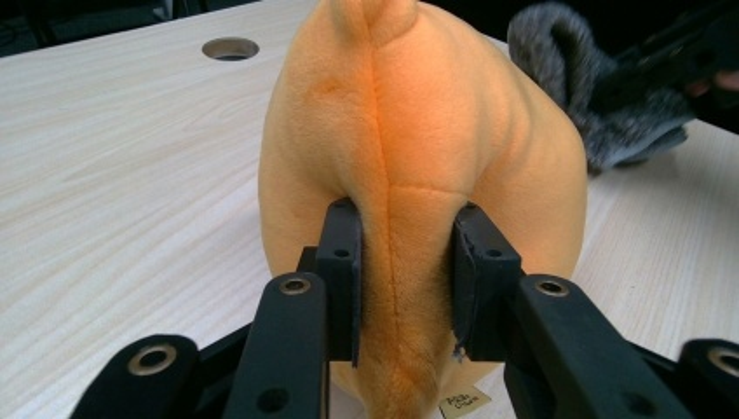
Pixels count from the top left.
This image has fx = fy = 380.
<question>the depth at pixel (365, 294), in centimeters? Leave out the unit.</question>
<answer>8.8</answer>
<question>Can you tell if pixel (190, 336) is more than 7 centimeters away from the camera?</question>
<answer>Yes</answer>
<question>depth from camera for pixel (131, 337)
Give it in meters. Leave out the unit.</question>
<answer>0.153</answer>
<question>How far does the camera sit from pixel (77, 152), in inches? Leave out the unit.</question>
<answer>8.8</answer>
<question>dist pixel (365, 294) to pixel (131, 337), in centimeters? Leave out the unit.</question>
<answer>12.1</answer>
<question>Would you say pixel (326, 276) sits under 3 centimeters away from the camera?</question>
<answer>No</answer>
